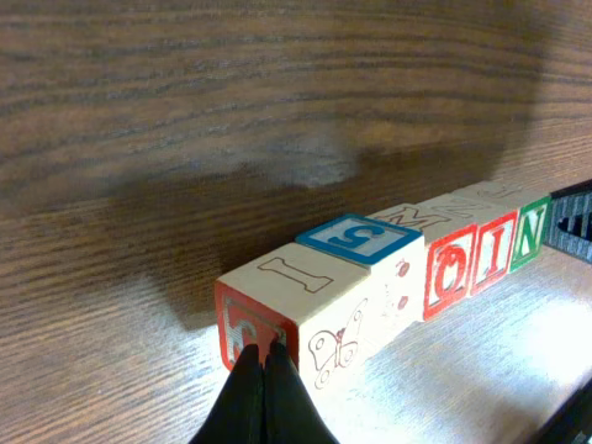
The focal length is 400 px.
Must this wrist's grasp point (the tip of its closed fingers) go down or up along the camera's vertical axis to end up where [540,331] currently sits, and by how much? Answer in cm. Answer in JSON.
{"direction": "down", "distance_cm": 5.0}

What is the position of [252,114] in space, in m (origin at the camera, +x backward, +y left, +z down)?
(-0.111, 0.012, -0.030)

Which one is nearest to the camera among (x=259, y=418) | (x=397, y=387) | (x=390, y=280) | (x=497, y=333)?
(x=259, y=418)

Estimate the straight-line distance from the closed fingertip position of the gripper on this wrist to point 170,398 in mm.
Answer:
43

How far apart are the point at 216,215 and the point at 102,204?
0.031 metres

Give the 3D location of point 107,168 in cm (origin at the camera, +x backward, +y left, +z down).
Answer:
(-9.0, 4.4, -1.3)

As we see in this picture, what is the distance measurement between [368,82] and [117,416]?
0.129 meters

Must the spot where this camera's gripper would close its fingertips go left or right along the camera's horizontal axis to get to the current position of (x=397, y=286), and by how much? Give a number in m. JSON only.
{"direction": "right", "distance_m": 0.037}

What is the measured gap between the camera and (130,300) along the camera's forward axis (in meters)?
0.102

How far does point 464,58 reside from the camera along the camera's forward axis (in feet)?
0.549

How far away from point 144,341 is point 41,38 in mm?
77

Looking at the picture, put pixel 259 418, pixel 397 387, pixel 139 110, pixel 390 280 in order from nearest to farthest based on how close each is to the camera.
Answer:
pixel 259 418 < pixel 139 110 < pixel 390 280 < pixel 397 387

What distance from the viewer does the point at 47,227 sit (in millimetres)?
85

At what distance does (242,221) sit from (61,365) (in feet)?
0.197

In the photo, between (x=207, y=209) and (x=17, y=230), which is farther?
(x=207, y=209)

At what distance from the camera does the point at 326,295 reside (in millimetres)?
100

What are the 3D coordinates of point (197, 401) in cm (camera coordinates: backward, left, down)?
(-12.5, 3.1, 5.7)

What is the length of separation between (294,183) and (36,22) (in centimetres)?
7.8

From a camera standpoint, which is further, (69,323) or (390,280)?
(390,280)

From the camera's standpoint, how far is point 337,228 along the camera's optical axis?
0.427 ft

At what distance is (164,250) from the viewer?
0.343 ft

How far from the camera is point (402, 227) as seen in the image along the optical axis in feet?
0.429

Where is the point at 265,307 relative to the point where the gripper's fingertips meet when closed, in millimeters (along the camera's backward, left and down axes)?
(-1, 0, -13)

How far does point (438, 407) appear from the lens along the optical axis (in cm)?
24.0

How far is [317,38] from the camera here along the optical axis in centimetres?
11.9

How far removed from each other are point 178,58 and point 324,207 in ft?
0.222
